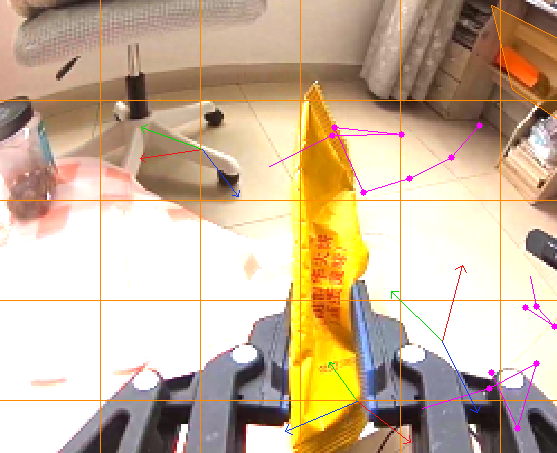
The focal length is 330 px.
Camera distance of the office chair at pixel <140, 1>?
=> 375 mm
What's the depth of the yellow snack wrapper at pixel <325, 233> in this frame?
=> 126 mm
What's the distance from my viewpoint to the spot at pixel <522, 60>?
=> 992 mm
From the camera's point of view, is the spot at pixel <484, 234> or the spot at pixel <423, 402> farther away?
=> the spot at pixel <484, 234>
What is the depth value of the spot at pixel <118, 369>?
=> 284 mm
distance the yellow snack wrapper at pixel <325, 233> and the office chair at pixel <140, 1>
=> 484 mm
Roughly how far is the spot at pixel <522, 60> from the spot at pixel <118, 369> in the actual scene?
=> 1665 mm
